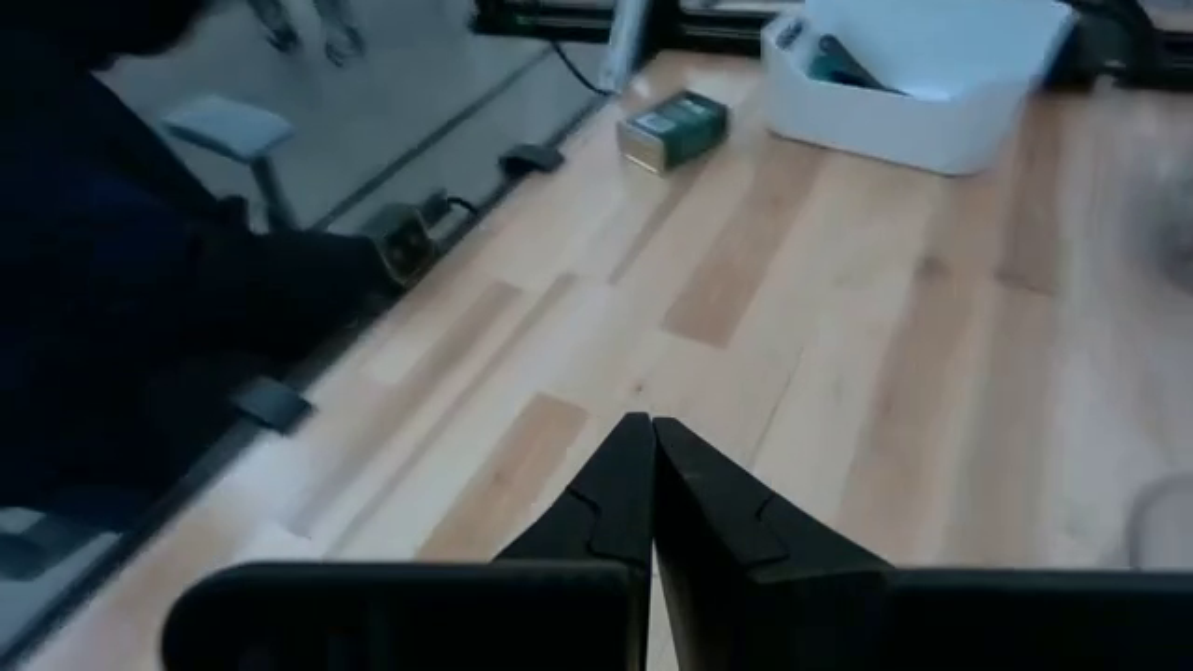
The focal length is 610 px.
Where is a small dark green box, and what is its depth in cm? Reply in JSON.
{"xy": [664, 136], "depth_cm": 49.3}
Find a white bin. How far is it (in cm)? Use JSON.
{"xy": [962, 53], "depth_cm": 49.8}
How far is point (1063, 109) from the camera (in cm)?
50.2
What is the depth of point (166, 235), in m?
0.691
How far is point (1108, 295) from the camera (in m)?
0.360
